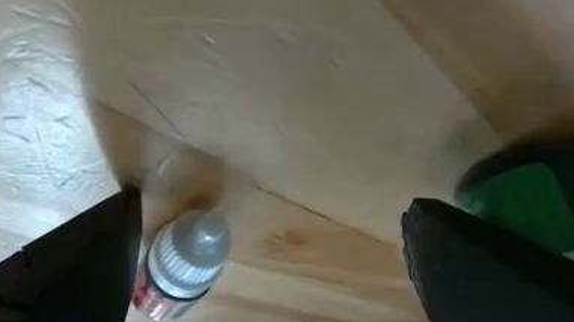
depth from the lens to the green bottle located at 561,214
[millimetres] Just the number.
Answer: 105
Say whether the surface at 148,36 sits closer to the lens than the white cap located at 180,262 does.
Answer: yes
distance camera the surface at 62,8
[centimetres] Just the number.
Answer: 5.8
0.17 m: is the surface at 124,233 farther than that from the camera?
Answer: no
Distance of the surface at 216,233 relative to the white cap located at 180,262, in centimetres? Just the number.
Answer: 1.0
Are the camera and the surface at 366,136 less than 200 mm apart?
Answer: yes
